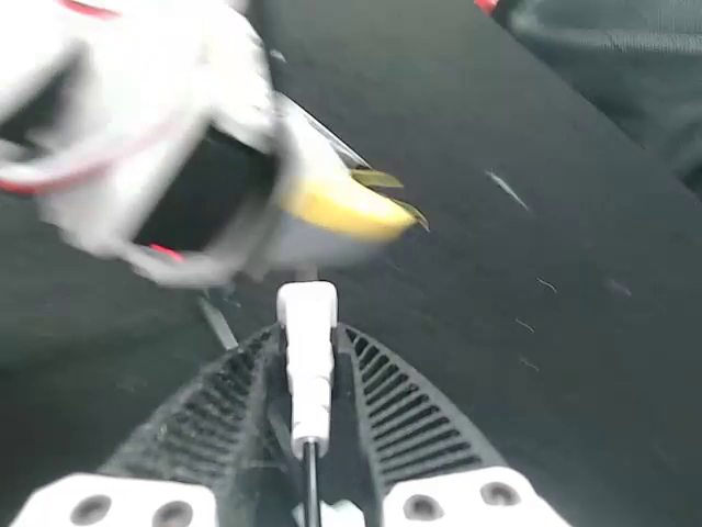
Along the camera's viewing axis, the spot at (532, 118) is thirty-nine centimetres out.
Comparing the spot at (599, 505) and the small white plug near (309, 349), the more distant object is the spot at (599, 505).
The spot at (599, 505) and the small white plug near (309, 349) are nineteen centimetres apart.
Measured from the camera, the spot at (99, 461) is nineteen centimetres away.
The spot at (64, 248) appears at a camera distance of twenty-three centimetres.
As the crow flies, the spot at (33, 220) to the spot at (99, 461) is twelve centimetres.
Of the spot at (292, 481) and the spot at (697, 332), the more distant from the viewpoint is the spot at (697, 332).
